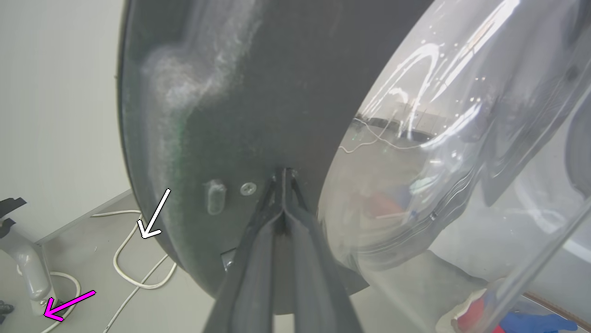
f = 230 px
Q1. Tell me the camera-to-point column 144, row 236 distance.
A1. Looks like 722 mm.

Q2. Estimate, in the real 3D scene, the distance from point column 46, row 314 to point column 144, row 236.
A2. Around 290 mm, point to point.

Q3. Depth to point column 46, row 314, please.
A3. It's 549 mm away.

